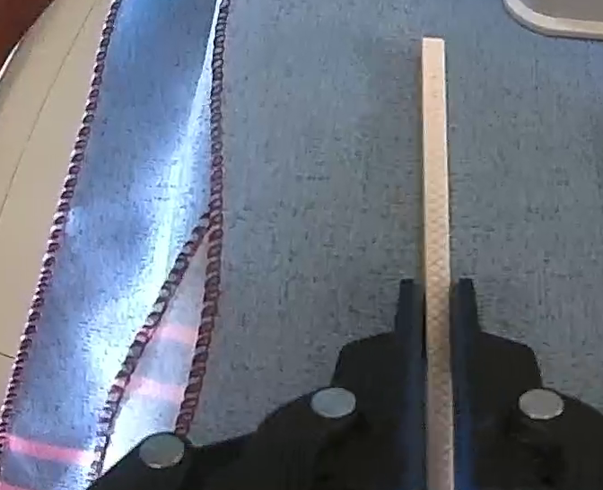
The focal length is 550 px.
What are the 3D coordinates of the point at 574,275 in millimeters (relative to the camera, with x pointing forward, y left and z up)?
(128, -68, -9)

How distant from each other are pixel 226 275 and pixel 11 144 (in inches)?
32.18

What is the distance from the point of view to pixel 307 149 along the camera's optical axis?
0.149m

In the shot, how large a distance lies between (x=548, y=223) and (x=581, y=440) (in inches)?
3.10

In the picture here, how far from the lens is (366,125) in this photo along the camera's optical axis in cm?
15.0

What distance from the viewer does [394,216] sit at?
5.55 inches

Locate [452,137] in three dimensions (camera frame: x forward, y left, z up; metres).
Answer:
(0.147, -0.042, 0.030)

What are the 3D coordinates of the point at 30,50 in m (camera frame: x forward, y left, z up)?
(0.865, 0.505, 0.317)

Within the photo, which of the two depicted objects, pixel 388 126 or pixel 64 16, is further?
pixel 64 16

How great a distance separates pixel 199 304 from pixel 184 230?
0.020 meters

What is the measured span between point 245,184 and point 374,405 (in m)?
0.077

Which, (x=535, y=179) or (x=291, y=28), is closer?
(x=535, y=179)

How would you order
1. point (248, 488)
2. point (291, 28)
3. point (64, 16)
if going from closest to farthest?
point (248, 488), point (291, 28), point (64, 16)

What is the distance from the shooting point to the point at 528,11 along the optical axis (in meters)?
0.157

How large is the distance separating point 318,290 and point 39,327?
81mm

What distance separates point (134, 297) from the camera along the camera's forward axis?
14.4 cm

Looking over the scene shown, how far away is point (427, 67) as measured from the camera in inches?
6.03

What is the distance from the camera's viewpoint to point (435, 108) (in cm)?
14.9

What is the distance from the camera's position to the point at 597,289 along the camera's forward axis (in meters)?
0.126

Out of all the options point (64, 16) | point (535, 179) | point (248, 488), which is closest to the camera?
point (248, 488)

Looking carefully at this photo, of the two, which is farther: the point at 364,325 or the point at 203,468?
the point at 364,325

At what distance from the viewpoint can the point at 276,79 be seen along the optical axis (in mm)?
155

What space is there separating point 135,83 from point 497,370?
0.437 ft
